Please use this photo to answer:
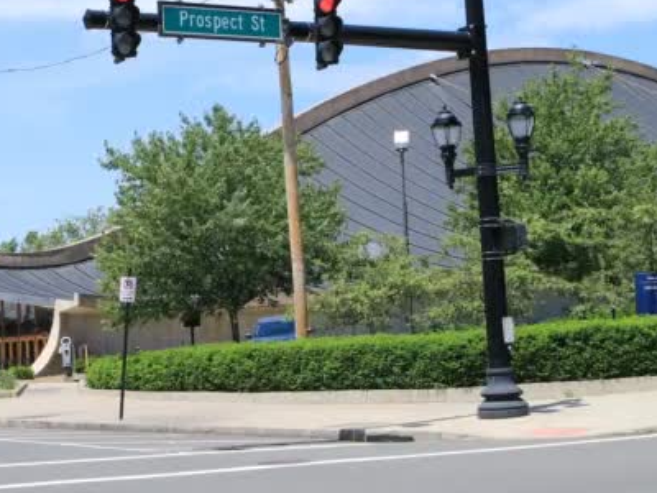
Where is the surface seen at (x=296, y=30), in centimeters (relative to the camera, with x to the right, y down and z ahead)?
(-42, -286, 1653)

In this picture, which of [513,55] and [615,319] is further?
[513,55]

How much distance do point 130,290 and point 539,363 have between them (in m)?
7.22

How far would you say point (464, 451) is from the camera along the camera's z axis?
48.5 feet

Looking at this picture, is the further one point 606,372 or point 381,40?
point 606,372

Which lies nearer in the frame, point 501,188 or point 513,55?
point 501,188

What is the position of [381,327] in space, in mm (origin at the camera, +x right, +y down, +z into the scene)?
(1188, 1809, 27804)

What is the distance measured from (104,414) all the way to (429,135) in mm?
34148

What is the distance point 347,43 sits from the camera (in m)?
16.7

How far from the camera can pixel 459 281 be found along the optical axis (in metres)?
26.4

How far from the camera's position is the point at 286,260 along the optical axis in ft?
109

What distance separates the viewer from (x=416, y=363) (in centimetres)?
2210

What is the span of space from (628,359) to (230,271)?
13.4m

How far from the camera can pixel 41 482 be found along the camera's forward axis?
1284 cm

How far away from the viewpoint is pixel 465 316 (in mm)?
26686

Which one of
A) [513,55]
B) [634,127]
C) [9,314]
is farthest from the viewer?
[513,55]

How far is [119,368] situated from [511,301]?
29.7 ft

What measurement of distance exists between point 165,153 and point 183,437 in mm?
15832

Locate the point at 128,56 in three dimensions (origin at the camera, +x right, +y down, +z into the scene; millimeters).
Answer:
(-2391, -2273, 14956)

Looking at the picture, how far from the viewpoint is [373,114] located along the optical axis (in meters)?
58.1

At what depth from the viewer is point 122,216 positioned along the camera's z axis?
33.4 metres

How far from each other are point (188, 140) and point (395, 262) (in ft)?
30.7

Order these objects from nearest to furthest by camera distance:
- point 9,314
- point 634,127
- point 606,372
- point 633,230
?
point 606,372 → point 633,230 → point 634,127 → point 9,314
